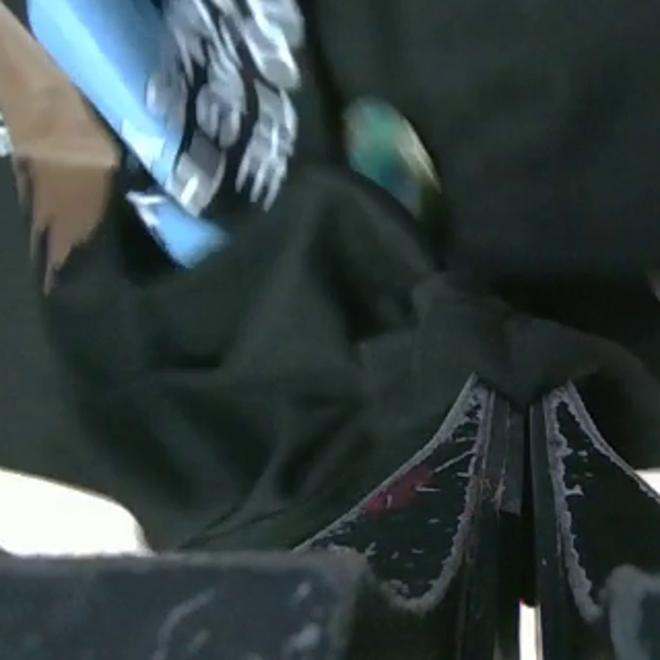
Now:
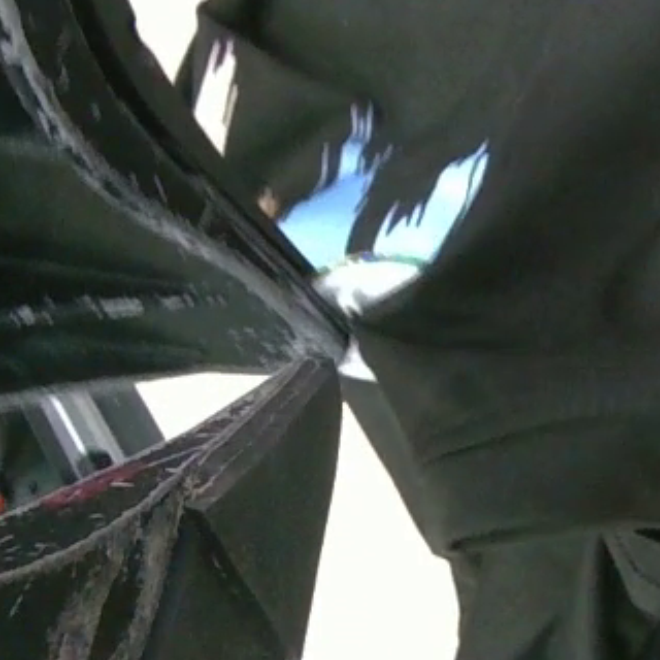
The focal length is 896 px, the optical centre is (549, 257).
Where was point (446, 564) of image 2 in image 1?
hidden
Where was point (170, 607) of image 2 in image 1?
on the gripper
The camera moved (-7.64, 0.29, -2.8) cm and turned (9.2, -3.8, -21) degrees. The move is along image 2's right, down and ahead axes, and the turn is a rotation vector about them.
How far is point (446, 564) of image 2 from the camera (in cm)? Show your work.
Same point in image 1: hidden, so can't triangulate
Depth by eye ≈ 31.8 cm
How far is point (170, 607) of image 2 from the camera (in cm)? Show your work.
Same point in image 1: it moves with the camera, so can't triangulate
Depth by eye ≈ 8.4 cm
